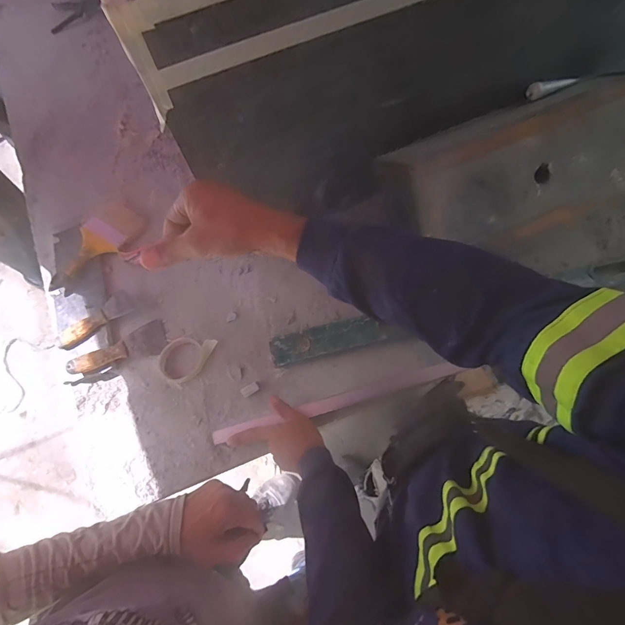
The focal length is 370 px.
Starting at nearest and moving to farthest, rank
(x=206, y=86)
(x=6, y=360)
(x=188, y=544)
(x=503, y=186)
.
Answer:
(x=206, y=86) → (x=188, y=544) → (x=503, y=186) → (x=6, y=360)

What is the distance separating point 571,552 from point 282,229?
1.028ft

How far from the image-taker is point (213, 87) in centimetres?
44.0

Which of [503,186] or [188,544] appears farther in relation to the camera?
[503,186]

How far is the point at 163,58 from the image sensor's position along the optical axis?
38.6 centimetres

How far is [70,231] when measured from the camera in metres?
0.81

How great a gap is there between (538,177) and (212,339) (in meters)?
0.68

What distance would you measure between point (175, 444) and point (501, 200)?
2.458 ft

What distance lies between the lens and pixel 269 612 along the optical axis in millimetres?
619

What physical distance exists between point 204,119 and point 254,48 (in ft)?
0.35

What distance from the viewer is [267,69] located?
442 millimetres

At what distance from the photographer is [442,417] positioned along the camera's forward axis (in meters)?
0.53

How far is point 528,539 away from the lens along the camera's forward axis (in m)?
0.24

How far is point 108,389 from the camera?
73.4 centimetres

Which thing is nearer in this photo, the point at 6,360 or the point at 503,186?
the point at 503,186

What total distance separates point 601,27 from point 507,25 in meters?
0.32

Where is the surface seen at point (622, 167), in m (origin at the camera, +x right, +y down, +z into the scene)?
(0.588, -0.274, 0.692)

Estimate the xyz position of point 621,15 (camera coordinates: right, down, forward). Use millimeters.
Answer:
(626, -602, 737)

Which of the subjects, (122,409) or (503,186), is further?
(122,409)

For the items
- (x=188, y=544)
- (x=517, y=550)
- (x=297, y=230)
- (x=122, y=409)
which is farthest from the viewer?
(x=122, y=409)

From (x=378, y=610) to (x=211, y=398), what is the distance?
1.471 feet

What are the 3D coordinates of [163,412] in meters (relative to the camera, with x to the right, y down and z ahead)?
(-0.288, 0.194, 0.713)

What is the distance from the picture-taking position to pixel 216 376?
0.73 metres
